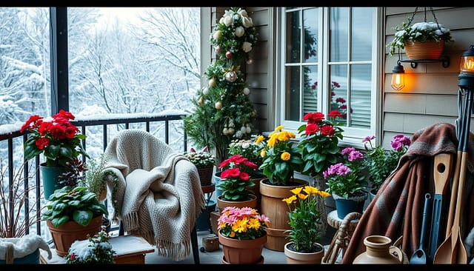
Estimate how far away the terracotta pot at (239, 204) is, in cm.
354.9
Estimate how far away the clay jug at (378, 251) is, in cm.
213.5
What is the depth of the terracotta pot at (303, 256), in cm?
280.9
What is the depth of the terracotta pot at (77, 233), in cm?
270.3
